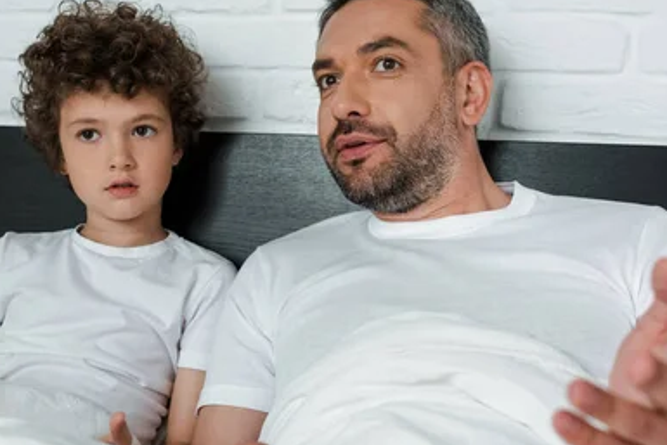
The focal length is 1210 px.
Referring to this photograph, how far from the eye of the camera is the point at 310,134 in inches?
72.8

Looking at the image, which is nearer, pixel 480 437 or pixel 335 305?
pixel 480 437

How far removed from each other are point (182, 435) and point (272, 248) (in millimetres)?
283

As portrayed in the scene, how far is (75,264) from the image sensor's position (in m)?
1.78

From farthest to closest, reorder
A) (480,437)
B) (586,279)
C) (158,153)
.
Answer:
1. (158,153)
2. (586,279)
3. (480,437)

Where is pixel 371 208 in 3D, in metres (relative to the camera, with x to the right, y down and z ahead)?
(0.05, -0.02, 1.59)

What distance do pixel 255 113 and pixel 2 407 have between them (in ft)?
2.01

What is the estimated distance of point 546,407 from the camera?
1221mm

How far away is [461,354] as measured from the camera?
128cm

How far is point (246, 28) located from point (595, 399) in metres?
1.25

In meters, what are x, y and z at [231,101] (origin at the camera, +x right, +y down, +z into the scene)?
(-0.16, -0.19, 1.91)

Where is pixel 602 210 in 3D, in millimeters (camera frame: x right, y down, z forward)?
(332, -15, 1502)

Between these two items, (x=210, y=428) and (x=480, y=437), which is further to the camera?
(x=210, y=428)

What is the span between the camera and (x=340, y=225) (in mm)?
1665

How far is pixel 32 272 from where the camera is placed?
177cm

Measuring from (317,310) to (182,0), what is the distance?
26.9 inches

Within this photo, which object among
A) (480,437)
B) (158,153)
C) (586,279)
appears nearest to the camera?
(480,437)

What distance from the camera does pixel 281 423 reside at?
4.46 feet

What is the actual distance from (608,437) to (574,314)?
579 millimetres

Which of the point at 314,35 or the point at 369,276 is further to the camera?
the point at 314,35

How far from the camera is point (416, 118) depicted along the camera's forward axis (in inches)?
62.1

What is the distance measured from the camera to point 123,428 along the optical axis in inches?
54.4

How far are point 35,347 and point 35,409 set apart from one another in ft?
0.49
